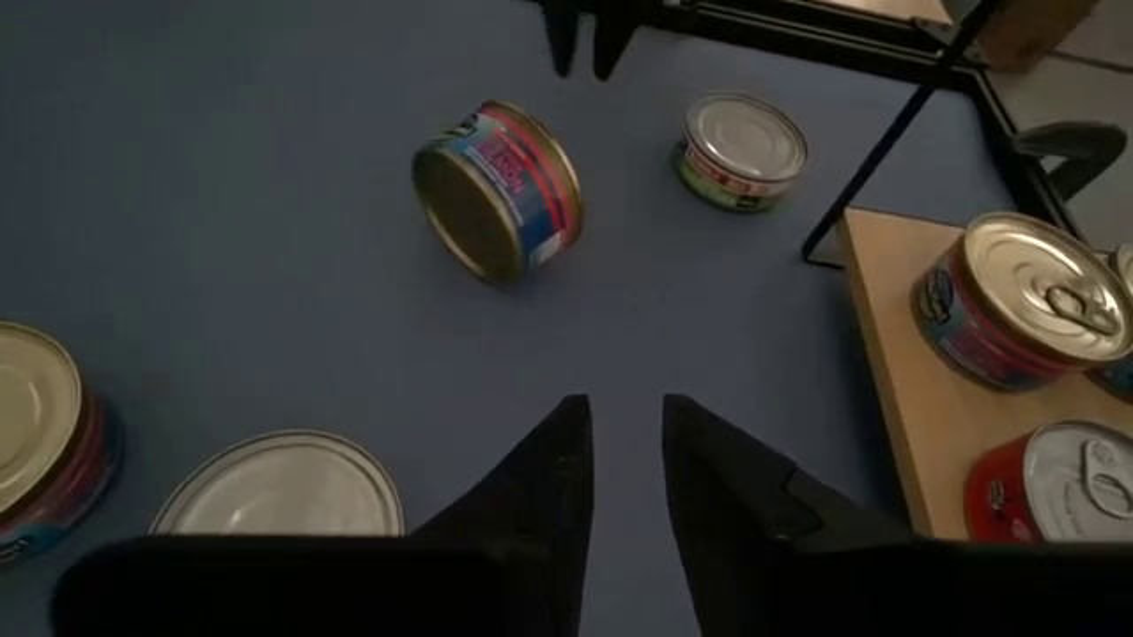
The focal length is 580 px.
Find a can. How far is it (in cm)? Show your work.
Pixel: (493, 170)
Edges: (455, 127), (548, 259)
Span in the image = √((548 - 455)² + (259 - 127)²) = 161 px
Physical span ≈ 7.5 cm
Distance = focal length × physical span / span in the image = 580 × 7.5 / 161 = 27.0 cm
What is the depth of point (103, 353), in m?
0.261
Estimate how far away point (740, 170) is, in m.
0.359
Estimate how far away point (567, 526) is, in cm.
7.2
